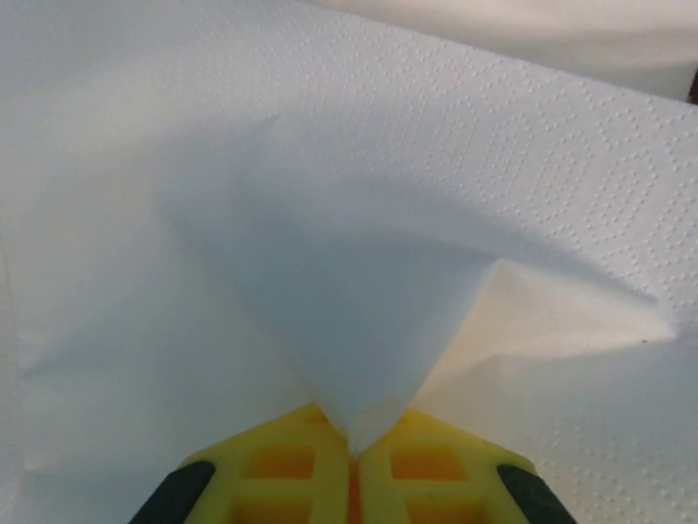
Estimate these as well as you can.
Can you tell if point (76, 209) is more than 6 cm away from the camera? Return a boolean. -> true
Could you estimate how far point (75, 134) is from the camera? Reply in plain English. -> Maybe 14.5 cm.
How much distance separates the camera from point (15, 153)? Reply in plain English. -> Its depth is about 14.5 cm.
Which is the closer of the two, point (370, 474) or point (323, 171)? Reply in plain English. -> Point (370, 474) is nearer.
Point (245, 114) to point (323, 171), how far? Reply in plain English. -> Approximately 3.2 cm.
